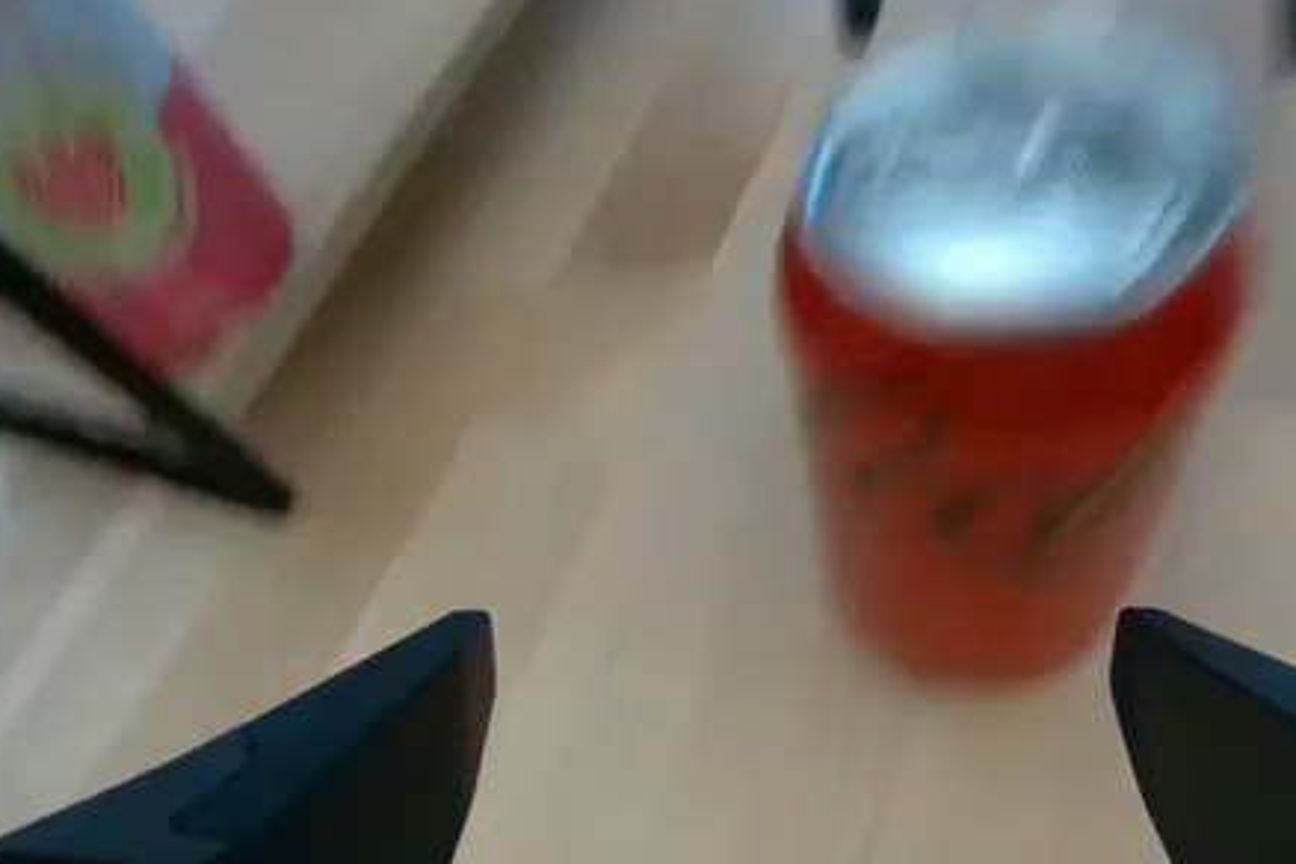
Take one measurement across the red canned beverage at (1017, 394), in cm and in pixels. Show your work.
Real size ~ 12.1 cm
Edge pixels: (1017, 42), (1017, 676)
Size in pixels = 676 - 42 = 634 px
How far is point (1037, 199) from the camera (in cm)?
13.3
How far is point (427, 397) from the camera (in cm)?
28.0
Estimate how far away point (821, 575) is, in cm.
23.0
